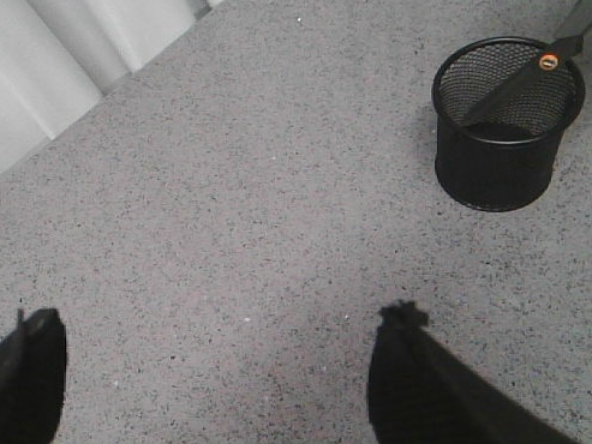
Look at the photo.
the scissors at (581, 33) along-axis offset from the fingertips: 26.9 centimeters
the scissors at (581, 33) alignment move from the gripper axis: right 22.1 centimeters / up 3.2 centimeters
